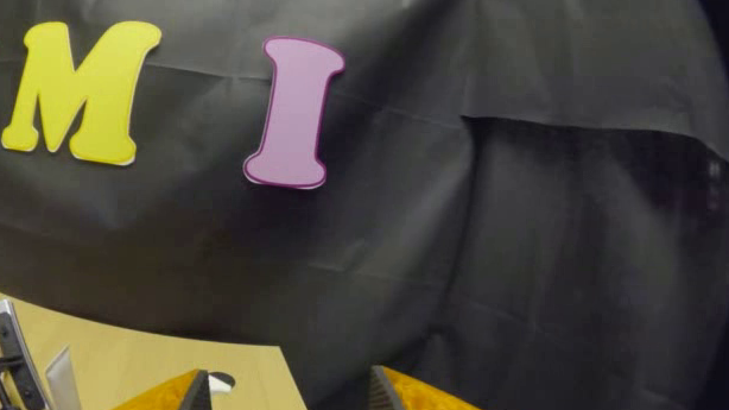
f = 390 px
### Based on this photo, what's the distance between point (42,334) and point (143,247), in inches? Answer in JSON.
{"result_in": 12.0}

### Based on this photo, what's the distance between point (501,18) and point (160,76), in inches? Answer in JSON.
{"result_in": 33.3}

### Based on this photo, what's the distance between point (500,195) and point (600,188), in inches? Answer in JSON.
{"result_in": 10.0}

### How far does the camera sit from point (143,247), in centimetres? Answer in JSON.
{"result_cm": 68.1}

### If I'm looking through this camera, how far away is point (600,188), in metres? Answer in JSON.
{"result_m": 0.714}

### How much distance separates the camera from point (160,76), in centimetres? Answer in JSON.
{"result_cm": 65.1}

